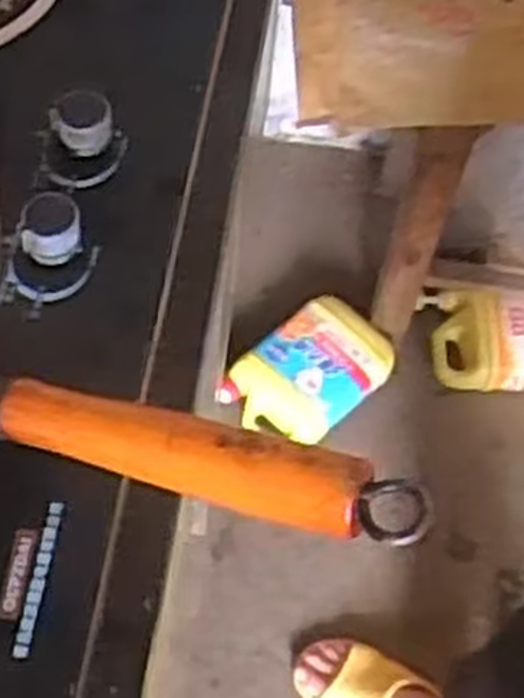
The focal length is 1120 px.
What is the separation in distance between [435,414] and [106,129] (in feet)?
2.88

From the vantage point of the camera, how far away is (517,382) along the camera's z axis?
5.055 ft

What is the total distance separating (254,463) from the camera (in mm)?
441

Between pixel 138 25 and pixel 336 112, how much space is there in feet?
0.68

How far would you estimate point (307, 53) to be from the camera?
3.285ft

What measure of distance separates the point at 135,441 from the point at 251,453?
0.05 meters

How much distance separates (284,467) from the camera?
1.433 feet

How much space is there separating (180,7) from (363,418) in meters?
0.67

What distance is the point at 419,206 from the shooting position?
126.3cm

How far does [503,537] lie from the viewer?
148.2 centimetres

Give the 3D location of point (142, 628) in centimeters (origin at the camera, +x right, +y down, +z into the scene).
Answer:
(-6.6, 15.3, 62.2)

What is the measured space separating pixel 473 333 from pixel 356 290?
25.8 centimetres

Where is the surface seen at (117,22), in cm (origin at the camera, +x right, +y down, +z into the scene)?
(-13.5, -30.7, 102.4)

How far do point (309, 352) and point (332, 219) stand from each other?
28.5cm

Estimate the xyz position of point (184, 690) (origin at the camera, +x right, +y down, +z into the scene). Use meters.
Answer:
(-0.094, 0.403, 1.351)

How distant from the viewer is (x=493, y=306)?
154.1cm

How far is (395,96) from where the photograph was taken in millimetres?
1039

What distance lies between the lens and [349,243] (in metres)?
1.71
